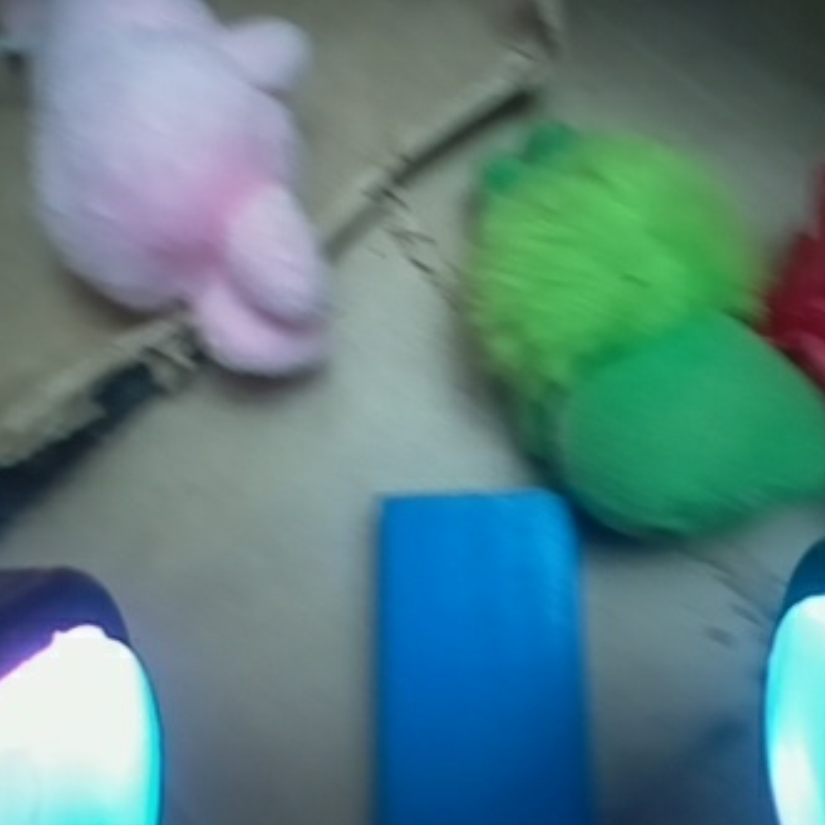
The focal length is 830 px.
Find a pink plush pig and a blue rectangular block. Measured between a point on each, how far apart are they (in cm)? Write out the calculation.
Pink plush pig: pixel (163, 120), depth ≈ 11.3 cm
Blue rectangular block: pixel (484, 753), depth ≈ 10.5 cm
Offset in the image plane ≈ 9.5 cm
Depth offset = 11.3 − 10.5 = 0.8 cm
Distance = √(offset in the image plane² + depth offset²) = √(9.5² + 0.8²) = 9.5 cm
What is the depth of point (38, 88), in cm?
12.5
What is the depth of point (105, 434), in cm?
13.4
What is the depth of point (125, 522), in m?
0.128
